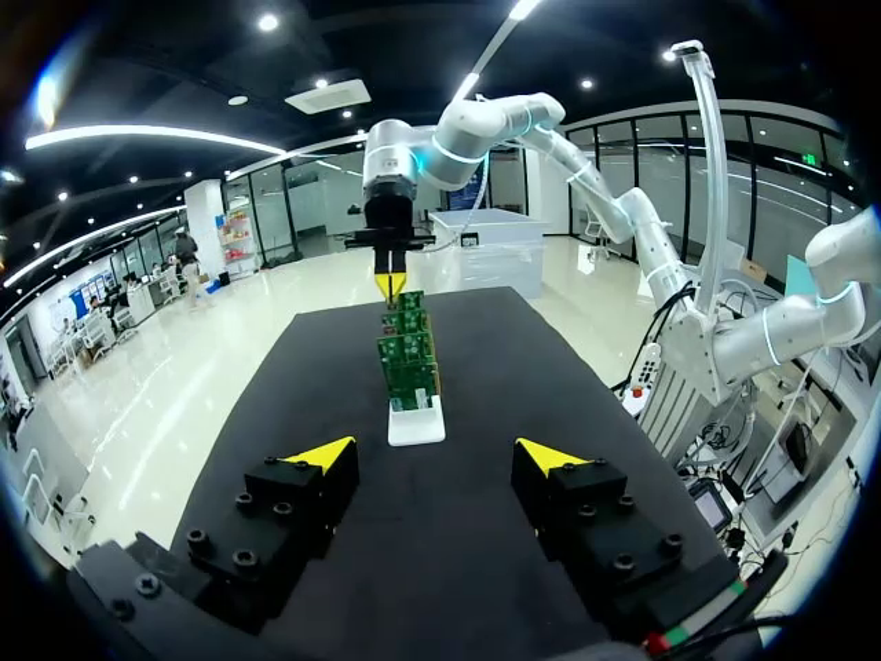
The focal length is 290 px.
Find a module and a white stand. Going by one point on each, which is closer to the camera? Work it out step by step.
Module: pixel (405, 344), depth ~ 34.6 cm
White stand: pixel (410, 427), depth ~ 40.0 cm
Comparison: 34.6 < 40.0
Closer: module
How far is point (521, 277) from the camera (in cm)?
267.5
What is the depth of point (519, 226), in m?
2.47
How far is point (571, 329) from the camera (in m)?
2.27
